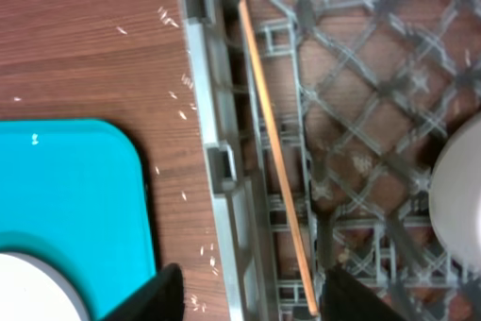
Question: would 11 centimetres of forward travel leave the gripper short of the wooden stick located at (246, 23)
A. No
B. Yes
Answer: B

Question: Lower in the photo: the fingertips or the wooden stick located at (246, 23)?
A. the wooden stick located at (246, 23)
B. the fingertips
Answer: B

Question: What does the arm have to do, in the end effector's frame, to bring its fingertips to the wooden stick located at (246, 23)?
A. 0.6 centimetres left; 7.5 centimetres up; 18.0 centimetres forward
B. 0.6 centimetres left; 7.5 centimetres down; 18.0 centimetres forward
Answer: A

